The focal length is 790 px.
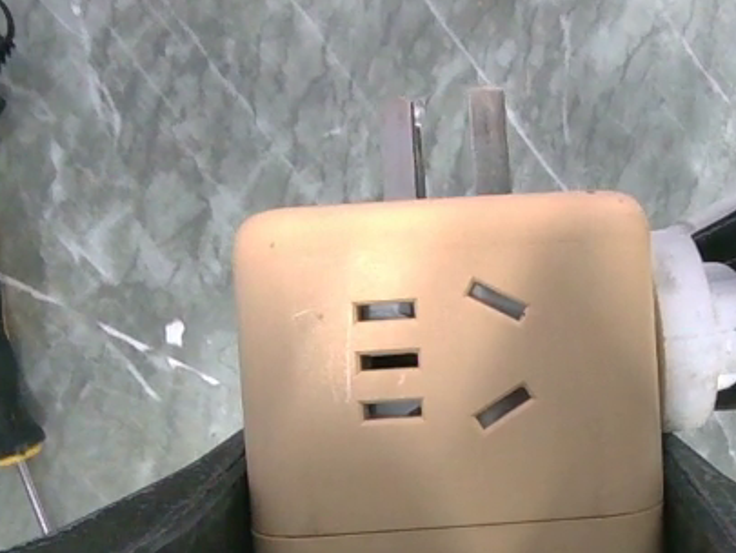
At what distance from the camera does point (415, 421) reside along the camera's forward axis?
0.100 metres

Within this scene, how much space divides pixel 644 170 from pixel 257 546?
0.778 feet

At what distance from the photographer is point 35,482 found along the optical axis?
27.2 centimetres

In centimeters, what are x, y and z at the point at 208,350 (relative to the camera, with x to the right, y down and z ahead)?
(-5.2, 2.5, 27.7)

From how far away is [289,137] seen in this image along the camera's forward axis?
0.913ft

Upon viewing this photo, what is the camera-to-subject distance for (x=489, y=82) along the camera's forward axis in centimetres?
28.6

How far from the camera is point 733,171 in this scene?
300 millimetres

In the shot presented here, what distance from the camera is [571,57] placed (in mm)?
290

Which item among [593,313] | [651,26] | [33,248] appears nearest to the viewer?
[593,313]

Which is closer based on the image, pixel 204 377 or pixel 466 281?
pixel 466 281

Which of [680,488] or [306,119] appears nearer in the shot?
[680,488]

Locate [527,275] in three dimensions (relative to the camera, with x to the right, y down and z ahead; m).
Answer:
(0.021, 0.000, 0.099)

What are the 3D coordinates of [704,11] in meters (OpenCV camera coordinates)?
(0.132, -0.104, 0.296)

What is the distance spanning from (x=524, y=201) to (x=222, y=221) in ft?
0.618

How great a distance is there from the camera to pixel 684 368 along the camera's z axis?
4.18 inches

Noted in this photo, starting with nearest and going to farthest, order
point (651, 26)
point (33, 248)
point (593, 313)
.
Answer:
point (593, 313), point (33, 248), point (651, 26)

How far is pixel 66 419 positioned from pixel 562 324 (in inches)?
8.51

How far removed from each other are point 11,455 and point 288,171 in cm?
12.3

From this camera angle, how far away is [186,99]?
0.274 m

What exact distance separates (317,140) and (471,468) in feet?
0.644

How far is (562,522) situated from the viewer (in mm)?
97

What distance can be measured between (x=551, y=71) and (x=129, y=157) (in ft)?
0.489

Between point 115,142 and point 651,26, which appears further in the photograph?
point 651,26
